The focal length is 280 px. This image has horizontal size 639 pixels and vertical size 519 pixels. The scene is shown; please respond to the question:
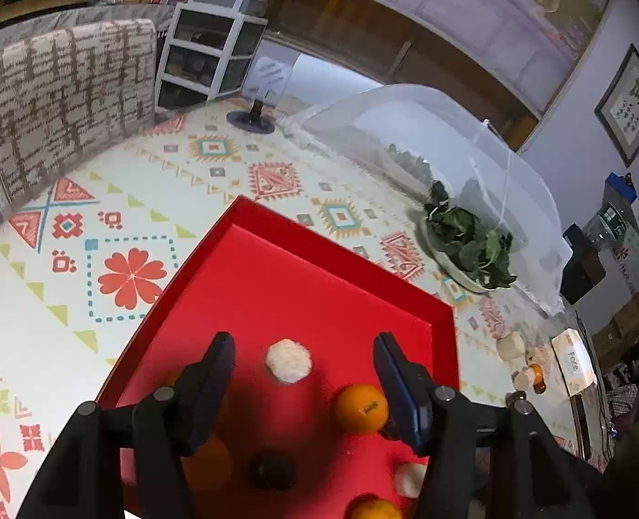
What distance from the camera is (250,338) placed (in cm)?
18.8

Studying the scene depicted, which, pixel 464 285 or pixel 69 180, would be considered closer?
pixel 69 180

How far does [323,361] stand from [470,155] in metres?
0.53

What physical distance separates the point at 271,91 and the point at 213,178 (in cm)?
18.6

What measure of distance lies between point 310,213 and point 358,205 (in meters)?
0.09

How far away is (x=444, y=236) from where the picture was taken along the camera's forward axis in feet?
1.25

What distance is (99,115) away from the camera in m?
0.35

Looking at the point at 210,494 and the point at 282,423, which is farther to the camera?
the point at 282,423

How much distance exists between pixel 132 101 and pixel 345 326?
0.59 metres

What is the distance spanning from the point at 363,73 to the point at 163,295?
147.0 cm

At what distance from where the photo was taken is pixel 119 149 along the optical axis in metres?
0.25

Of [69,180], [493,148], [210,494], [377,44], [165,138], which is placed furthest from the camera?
[377,44]

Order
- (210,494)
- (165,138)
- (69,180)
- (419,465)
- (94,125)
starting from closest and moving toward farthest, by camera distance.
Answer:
1. (210,494)
2. (419,465)
3. (69,180)
4. (165,138)
5. (94,125)

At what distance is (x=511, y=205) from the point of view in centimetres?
51.7

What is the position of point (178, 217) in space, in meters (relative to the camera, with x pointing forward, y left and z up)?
(0.230, 0.126, 0.038)

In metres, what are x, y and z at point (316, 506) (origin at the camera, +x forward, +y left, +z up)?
(0.127, 0.000, -0.154)

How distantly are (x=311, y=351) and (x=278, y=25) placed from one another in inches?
66.63

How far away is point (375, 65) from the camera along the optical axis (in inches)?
48.21

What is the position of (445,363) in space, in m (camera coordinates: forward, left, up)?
(0.231, -0.118, -0.096)

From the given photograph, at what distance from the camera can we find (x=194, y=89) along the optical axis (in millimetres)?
1105

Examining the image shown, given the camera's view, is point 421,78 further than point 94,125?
Yes

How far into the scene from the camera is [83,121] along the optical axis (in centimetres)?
32.3

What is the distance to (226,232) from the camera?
238mm
